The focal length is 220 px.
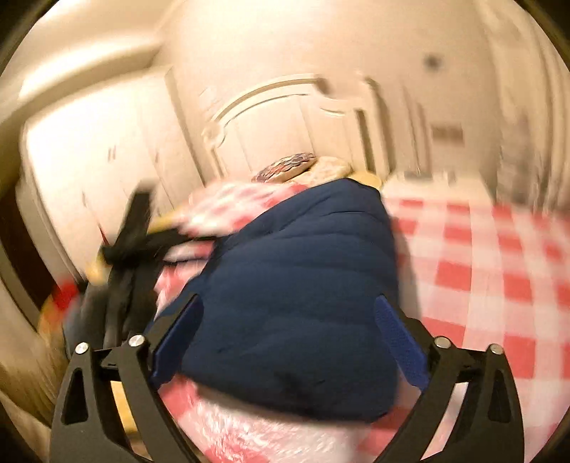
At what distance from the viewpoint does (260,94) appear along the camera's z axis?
48.72 inches

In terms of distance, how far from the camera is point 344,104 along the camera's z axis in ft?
3.260

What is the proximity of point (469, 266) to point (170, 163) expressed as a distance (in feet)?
8.025

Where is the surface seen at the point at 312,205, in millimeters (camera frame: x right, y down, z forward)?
(40, -46, 330)

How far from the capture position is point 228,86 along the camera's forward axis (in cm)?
141.3

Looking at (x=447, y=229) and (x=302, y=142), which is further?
(x=302, y=142)

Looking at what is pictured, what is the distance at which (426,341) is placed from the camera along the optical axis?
0.067 m

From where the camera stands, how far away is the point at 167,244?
0.727 ft

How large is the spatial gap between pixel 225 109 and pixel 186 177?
3.236ft

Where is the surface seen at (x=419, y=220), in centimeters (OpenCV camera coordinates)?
(26.5, -3.0, 37.9)

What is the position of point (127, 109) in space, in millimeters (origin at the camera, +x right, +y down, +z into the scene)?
(-1593, -1266, 1492)

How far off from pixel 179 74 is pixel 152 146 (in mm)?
829

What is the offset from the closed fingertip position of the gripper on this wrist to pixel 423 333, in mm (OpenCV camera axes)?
(55, 4, -58)

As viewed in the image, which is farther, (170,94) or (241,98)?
(170,94)

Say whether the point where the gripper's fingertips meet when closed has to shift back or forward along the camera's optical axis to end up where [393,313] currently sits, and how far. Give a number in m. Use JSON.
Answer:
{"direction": "back", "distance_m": 0.040}

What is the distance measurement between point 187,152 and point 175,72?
0.972 meters

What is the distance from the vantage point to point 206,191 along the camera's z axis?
5.310ft

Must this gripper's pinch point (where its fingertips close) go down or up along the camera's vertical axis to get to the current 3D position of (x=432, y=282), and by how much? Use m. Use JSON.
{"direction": "down", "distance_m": 0.028}

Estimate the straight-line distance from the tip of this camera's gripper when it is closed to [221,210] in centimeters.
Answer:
50.0

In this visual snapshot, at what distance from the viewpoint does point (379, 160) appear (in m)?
1.050

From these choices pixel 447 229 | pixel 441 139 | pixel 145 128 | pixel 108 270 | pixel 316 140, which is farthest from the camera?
pixel 145 128

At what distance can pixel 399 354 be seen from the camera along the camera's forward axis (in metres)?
0.077

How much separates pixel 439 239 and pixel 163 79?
8.973 feet

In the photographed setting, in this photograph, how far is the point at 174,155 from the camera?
6.607ft

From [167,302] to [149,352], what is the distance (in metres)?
0.368

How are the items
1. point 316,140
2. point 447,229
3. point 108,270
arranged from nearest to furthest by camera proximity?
point 108,270
point 447,229
point 316,140

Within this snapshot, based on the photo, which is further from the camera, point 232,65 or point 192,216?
point 232,65
